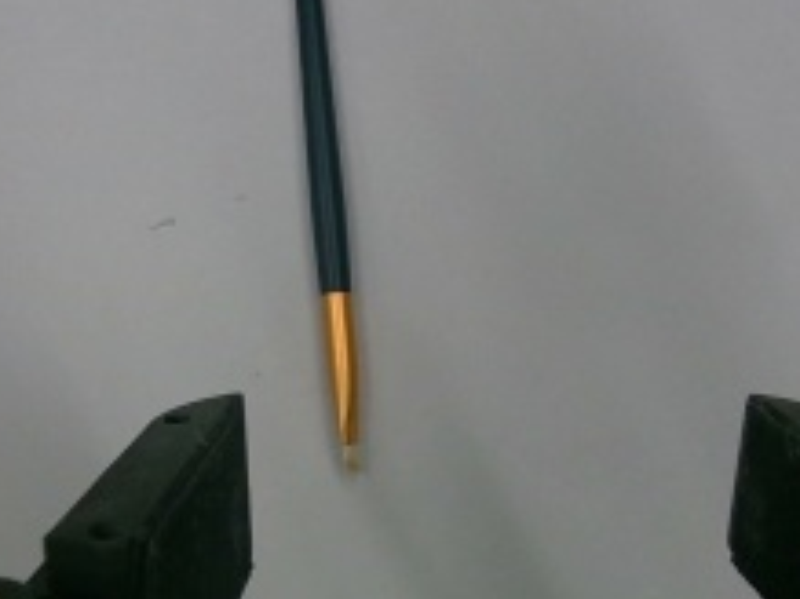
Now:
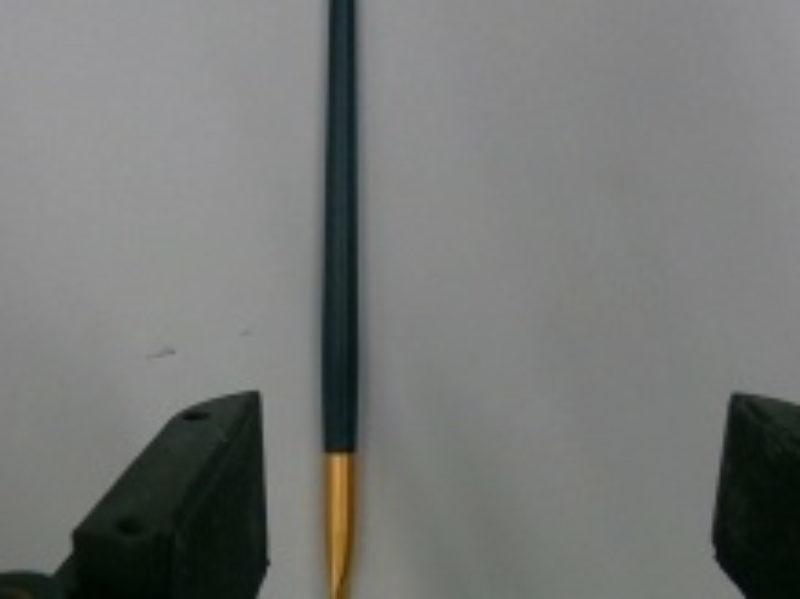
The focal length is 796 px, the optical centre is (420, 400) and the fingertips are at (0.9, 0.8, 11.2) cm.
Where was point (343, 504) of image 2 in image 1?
[344, 340]
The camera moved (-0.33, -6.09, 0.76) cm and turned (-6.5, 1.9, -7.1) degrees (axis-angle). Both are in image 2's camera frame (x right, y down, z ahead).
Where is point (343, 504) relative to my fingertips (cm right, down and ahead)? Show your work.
In image 1: (344, 340)
Lens distortion: small
With the camera's turn undone = (344, 340) rotated by (6.5, -1.9, 7.1) degrees = (330, 237)
Shift in y = 237 − 504 = -267 px
Pixels from centre = 237 − 400 = -163 px
Depth = (focal length × move down − pixels from centre × move ahead) / shift = (796 × (-6.09) − (-163) × 0.76) / (-267) = (-4847.64 − (-123.88)) / (-267) = -4723.76 / (-267) = 17.7 cm
Right of the camera = (x − centre x) × depth / focal length = (343 − 420) × 17.7 / 796 = -1.7 cm
Down from the camera = (y − centre y) × depth / focal length = (504 − 400) × 17.7 / 796 = 2.3 cm
Offset = (right, down, depth) − fingertips = (-1.7, 2.3, 17.7) − (0.9, 0.8, 11.2) = (-2.6, 1.5, 6.5) cm
Between the fingers? no
